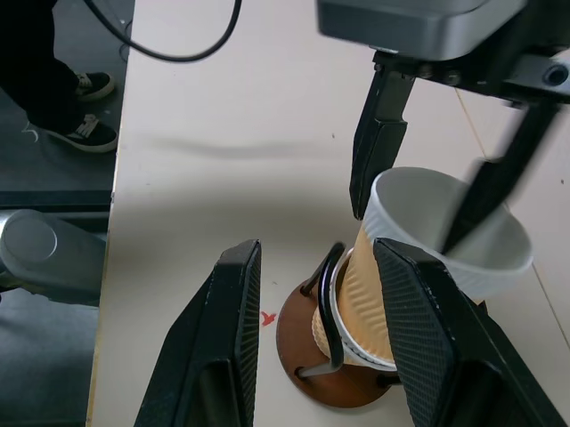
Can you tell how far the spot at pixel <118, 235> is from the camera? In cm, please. ~30.8 cm
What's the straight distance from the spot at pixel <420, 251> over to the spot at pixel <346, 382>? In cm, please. ~21.9 cm
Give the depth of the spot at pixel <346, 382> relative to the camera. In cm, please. ~26.9 cm
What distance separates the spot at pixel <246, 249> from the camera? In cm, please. ~8.8 cm
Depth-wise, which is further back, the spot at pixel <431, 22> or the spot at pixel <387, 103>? the spot at pixel <387, 103>
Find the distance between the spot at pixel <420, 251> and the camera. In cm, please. ~8.7 cm
